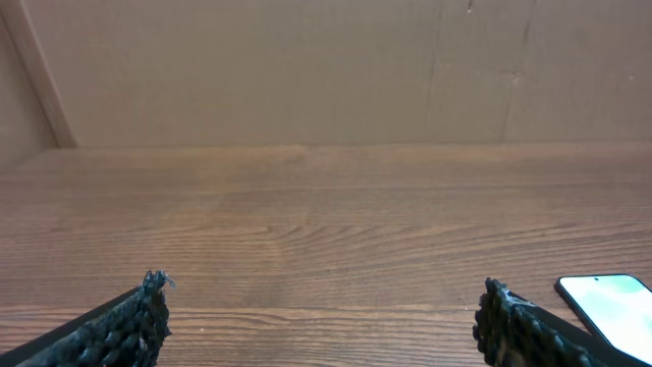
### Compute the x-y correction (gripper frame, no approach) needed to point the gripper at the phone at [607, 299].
Go 25.0 centimeters to the right and 14.7 centimeters down.

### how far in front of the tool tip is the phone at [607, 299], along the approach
14.6 centimeters more.

